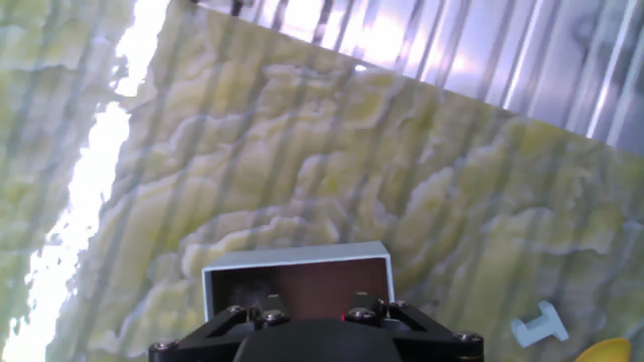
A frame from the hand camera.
Input: Say the depth of point 568,225. Measure in cm. Don't use digits.
Output: Forty-one centimetres.
Input: From this vantage point, how far off is point 188,94, in cm? Don't use digits.
Output: Forty-two centimetres.
Input: Report the point-to-point distance between point 188,94 and point 568,225. Measure in cm. Don't use digits.
Output: Thirty-six centimetres.
Input: how far apart point 606,176 and point 210,68
Measure in cm. Don't use digits.
Output: Thirty-seven centimetres.
Input: Point 545,151 is how far from the camera, in cm? Don't use digits.
Output: Forty-one centimetres.
Input: In this picture, how far from the camera is point 210,68, in cm? Don't use digits.
Output: Forty-two centimetres.
Input: Distance of point 125,102 from the lens, in cm? Don't use digits.
Output: Forty-two centimetres.
